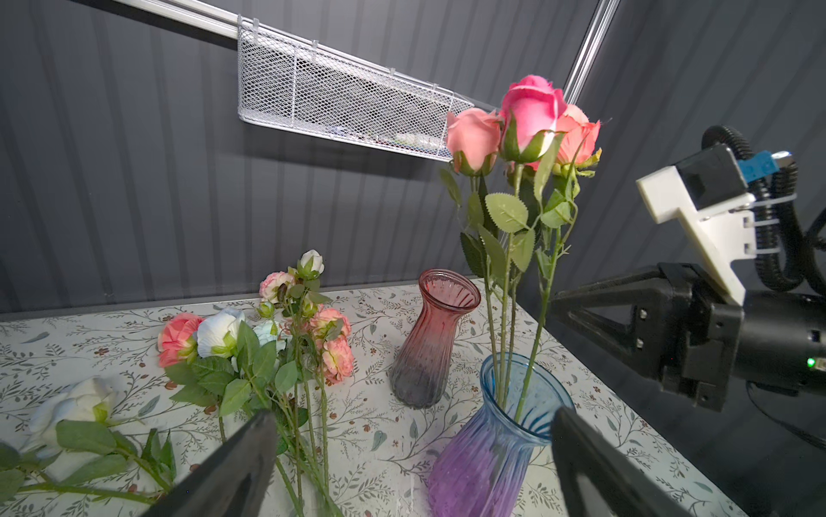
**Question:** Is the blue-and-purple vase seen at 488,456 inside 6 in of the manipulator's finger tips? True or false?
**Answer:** false

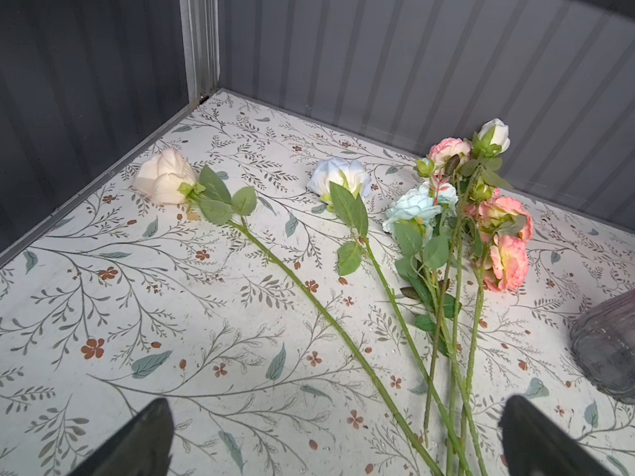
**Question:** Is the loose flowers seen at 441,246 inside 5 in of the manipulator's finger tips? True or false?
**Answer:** false

